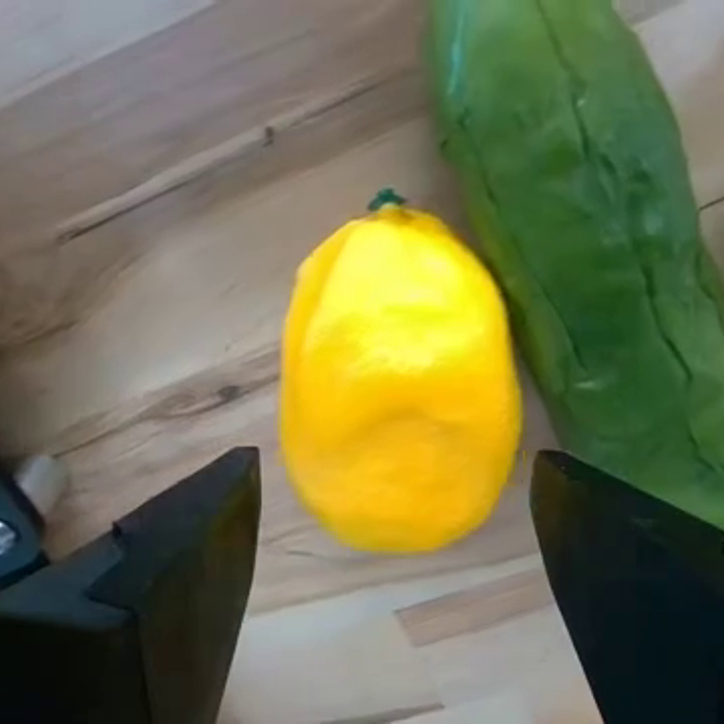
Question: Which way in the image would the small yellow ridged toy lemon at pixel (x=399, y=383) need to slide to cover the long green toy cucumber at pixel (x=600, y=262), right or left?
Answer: right

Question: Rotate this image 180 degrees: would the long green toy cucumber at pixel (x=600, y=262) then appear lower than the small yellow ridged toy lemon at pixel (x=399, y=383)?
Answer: yes

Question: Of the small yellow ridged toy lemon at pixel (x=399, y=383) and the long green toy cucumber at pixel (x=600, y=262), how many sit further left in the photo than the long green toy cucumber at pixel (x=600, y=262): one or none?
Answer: one

